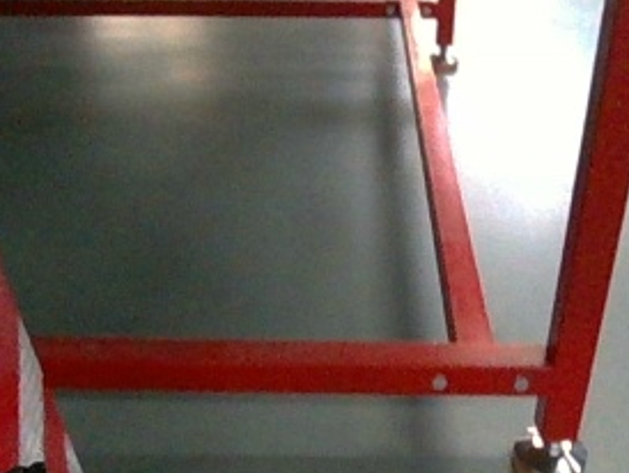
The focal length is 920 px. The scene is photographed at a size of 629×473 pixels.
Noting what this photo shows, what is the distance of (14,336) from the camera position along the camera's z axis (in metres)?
0.68

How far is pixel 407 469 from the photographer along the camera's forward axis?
0.96 metres

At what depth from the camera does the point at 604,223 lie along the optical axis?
799mm

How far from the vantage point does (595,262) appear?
819 mm

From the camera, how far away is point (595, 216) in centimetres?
79.4

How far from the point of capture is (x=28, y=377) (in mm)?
688

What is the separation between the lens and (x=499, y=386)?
890 mm

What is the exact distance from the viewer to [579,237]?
0.81 meters

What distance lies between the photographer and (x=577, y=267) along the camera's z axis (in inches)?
32.37

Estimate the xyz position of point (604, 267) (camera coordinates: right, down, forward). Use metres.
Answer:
(0.262, 0.029, 0.823)
